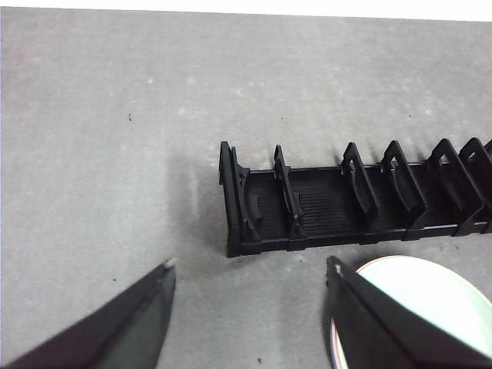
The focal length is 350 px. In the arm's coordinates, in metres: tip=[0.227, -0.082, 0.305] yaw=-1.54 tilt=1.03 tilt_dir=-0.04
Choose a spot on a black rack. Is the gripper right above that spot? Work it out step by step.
Black rack: pixel (346, 207)
Spot straight below the gripper: below the picture
Gap right in the picture: about 0.156 m
Gap up in the picture: about 0.214 m
Picture right, in the arm's axes = (cos(yaw), sin(yaw)) = (cos(-1.54), sin(-1.54)) = (0.031, -1.000)
Picture up, in the arm's axes = (-sin(yaw), cos(yaw)) = (1.000, 0.031)
Move = gap right * picture right + gap up * picture up = 0.156 * (0.031, -1.000) + 0.214 * (1.000, 0.031) = (0.219, -0.149) m
Target = tip + move = (0.227, -0.082) + (0.219, -0.149) = (0.446, -0.231) m
Distance to move = sqrt(0.219^2 + (-0.149)^2) = 0.265 m
Lined up (within 0.02 m)? 0.265 >= 0.02, so no
